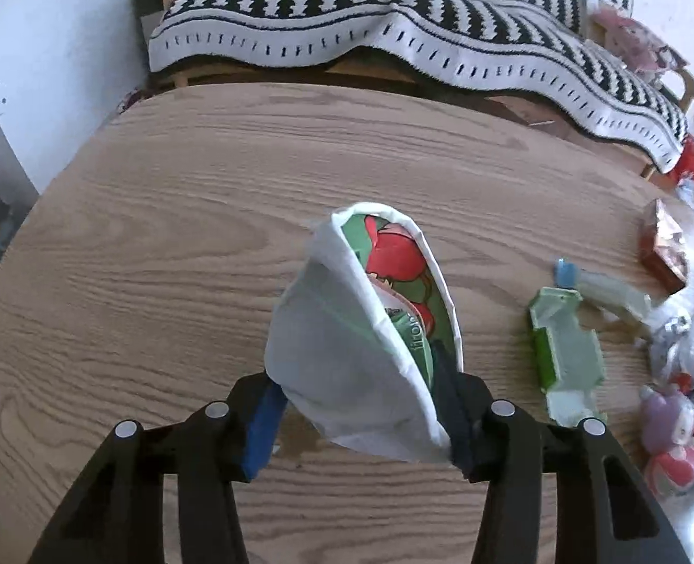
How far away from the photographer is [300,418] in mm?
137

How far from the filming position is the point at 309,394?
8.8cm

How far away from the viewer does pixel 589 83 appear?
519mm

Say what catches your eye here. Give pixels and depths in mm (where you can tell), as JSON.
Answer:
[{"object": "wooden table", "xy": [146, 242], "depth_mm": 179}, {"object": "black-and-white striped blanket", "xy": [407, 23], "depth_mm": 506}, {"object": "green carton", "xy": [564, 347], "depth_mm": 144}, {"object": "red-brown packet", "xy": [663, 248]}, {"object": "squashed white paper cup", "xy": [349, 347], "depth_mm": 80}]

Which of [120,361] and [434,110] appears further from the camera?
[434,110]

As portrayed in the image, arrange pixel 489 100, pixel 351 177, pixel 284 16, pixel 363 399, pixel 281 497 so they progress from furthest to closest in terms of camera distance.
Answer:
pixel 489 100, pixel 284 16, pixel 351 177, pixel 281 497, pixel 363 399

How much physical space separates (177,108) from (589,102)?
0.909m

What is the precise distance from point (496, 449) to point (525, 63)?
0.819 m

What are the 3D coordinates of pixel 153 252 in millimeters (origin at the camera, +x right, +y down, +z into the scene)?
(-122, -17, 175)

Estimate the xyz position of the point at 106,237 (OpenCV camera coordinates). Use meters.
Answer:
(-0.170, -0.029, 0.179)

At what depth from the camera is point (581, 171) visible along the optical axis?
0.826ft

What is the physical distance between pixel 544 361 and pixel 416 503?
0.095 metres

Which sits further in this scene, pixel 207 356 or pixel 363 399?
pixel 207 356

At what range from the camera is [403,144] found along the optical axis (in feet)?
0.783

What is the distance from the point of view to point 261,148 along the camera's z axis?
0.227 metres

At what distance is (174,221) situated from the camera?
0.616 ft

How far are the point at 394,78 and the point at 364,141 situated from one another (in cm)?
52.0

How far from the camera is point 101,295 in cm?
15.8
